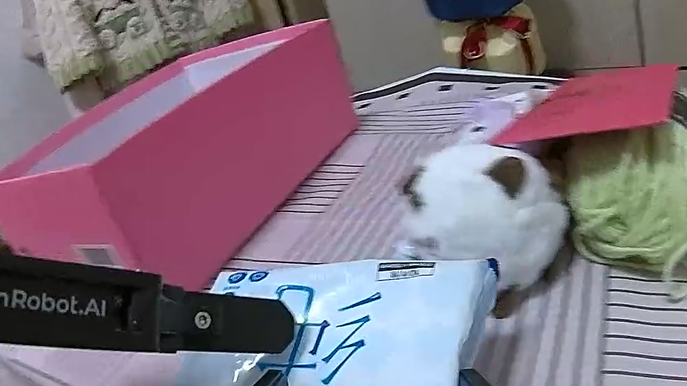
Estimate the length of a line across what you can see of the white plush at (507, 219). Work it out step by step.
Real size ≈ 7.9 cm
Edge pixels: (411, 176), (562, 243)
Size in the image = √((562 − 411)² + (243 − 176)²) = 165 px
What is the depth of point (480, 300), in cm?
16.2
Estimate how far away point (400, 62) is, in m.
1.16
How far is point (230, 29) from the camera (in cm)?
121.8
